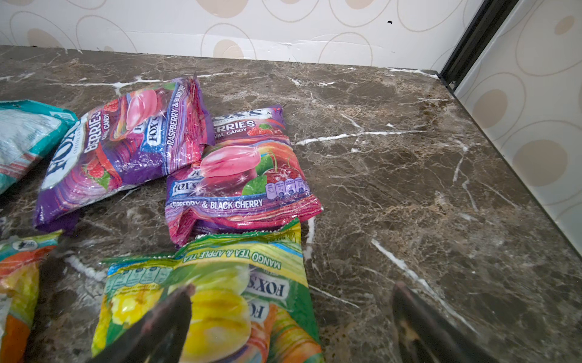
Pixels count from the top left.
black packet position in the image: Not in this picture
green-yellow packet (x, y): <220, 282>
